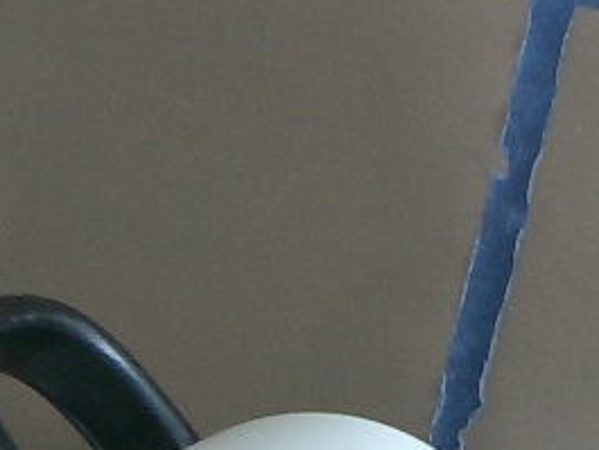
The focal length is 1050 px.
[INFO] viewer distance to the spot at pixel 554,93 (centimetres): 22.6
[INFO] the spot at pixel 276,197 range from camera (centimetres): 23.8
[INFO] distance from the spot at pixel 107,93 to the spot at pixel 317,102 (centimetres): 4.9
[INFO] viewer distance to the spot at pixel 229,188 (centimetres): 24.0
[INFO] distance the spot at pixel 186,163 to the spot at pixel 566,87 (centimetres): 8.7
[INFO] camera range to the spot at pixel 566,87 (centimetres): 22.6
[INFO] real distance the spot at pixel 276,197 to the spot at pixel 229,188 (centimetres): 1.1
